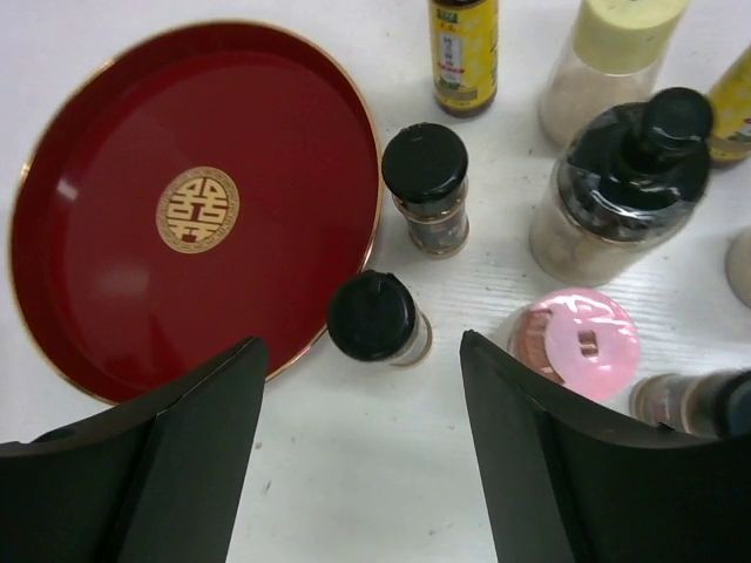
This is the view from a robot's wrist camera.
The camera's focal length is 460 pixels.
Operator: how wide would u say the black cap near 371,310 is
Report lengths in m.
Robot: Somewhere near 0.040 metres.
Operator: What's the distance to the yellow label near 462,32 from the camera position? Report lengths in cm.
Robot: It's 25.0 centimetres away.
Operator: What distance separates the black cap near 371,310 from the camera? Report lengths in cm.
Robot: It's 20.5 centimetres away.
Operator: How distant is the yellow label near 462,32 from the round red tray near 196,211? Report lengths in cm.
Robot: Straight line: 22.9 centimetres.
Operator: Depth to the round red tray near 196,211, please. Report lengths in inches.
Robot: About 14.0 inches from the camera.
